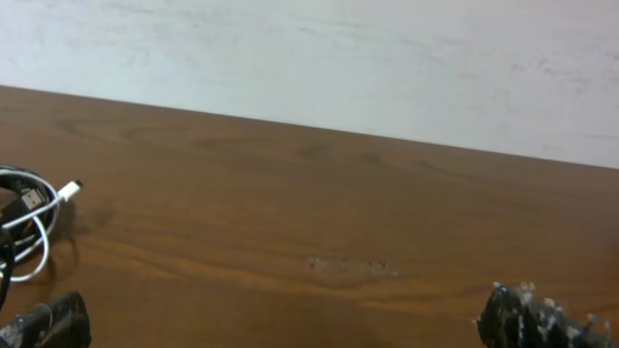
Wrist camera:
Estimate the camera's range to the surface at (468,251). Give it in cm. No need to be exact.
41

What depth does the camera see the surface at (325,214) at? Give it in cm. No need to be exact.
43

The surface at (325,214) to the surface at (397,207), how far? Give it in cm. No need to be exact.
9

Distance, the surface at (468,251) to the surface at (577,342)? Give it in cm. No need to be exact.
36

Report the point-to-point distance between the surface at (488,60) and the surface at (156,74). Give it in cm. No need to be exact.
48

